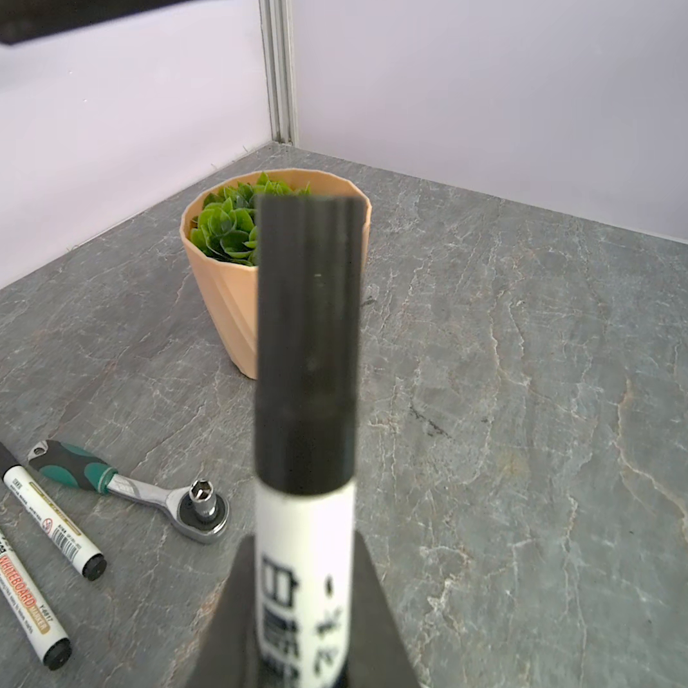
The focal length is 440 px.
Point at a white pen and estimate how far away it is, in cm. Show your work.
Position in the image: (303, 602)
Endpoints: (254, 449), (354, 453)
Apparent size = √((354 - 254)² + (453 - 449)²) = 100 px
Real size ≈ 1.2 cm
Depth = focal length · real size / apparent size = 440 · 1.2 / 100 = 5.3 cm
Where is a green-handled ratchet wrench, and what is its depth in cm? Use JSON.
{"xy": [127, 486], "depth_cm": 28.9}
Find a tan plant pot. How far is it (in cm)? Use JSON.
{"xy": [235, 307], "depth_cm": 29.3}
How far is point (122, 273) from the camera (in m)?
0.492
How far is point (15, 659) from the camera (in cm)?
23.3
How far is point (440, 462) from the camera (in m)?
0.296
